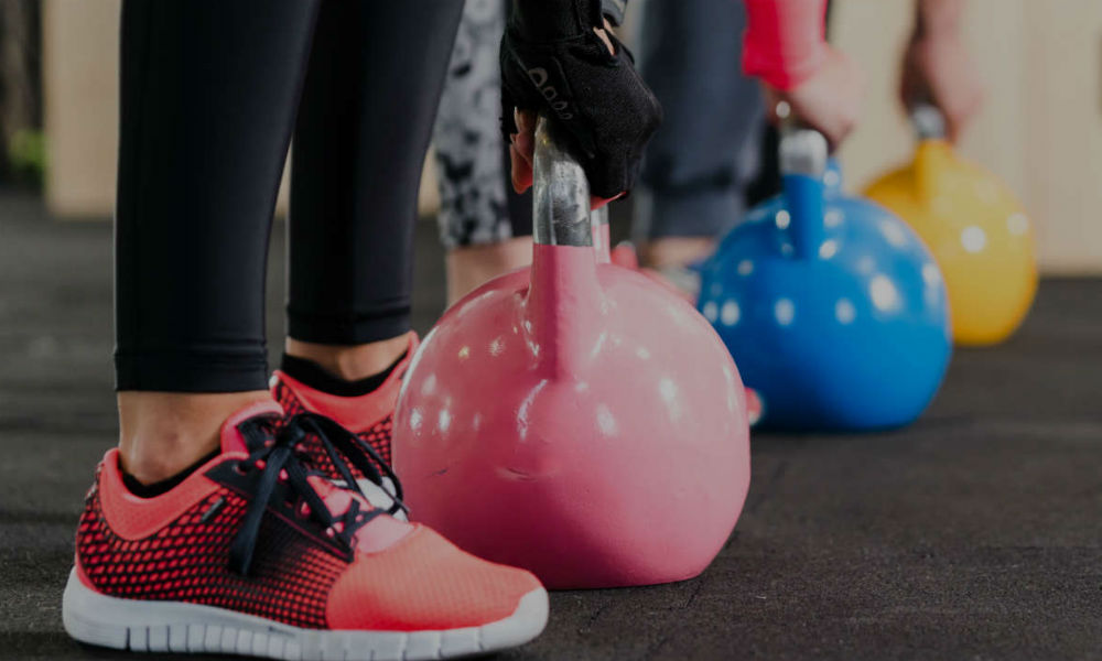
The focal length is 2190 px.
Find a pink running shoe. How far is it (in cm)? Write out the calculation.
Pixel: (358, 421)
Endpoints: (281, 370), (402, 516)
Size in pixels = sqrt((402 - 281)**2 + (516 - 370)**2) = 190 px
Real size ~ 12.2 cm
Depth = focal length * real size / size in pixels = 2190 * 12.2 / 190 = 140.6 cm
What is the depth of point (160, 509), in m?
1.179
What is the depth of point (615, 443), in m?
1.257
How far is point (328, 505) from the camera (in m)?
1.182
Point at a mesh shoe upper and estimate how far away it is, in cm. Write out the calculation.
Pixel: (281, 549)
Endpoints: (83, 516), (536, 588)
Size in pixels = sqrt((536 - 83)**2 + (588 - 516)**2) = 459 px
Real size ~ 24.5 cm
Depth = focal length * real size / size in pixels = 2190 * 24.5 / 459 = 116.9 cm
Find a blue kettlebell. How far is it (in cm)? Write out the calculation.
Pixel: (828, 303)
Endpoints: (781, 138), (883, 426)
Size in pixels = sqrt((883 - 781)**2 + (426 - 138)**2) = 306 px
Real size ~ 25.8 cm
Depth = focal length * real size / size in pixels = 2190 * 25.8 / 306 = 184.6 cm
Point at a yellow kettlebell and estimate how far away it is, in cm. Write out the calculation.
Pixel: (964, 234)
Endpoints: (911, 115), (1013, 331)
Size in pixels = sqrt((1013 - 911)**2 + (331 - 115)**2) = 239 px
Real size ~ 26.4 cm
Depth = focal length * real size / size in pixels = 2190 * 26.4 / 239 = 241.9 cm
